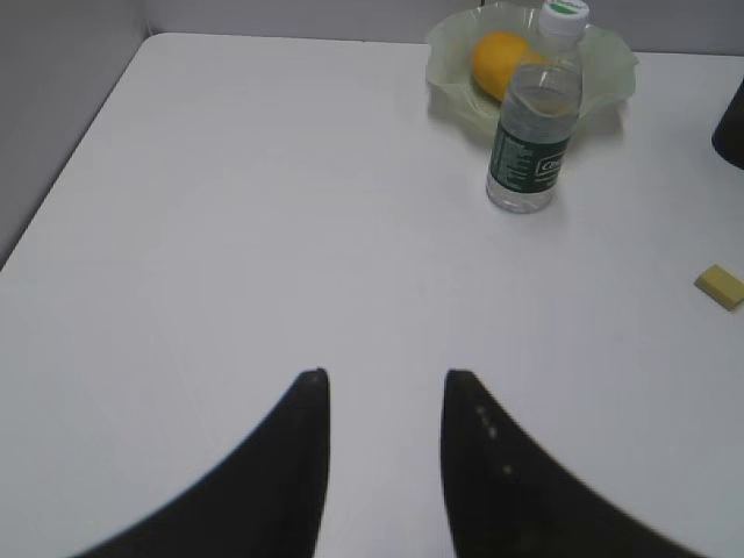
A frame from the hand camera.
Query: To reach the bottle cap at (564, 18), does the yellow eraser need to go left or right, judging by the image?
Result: left
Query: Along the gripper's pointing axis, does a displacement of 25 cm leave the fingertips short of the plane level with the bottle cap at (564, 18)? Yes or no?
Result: yes
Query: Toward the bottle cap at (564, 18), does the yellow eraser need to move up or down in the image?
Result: up
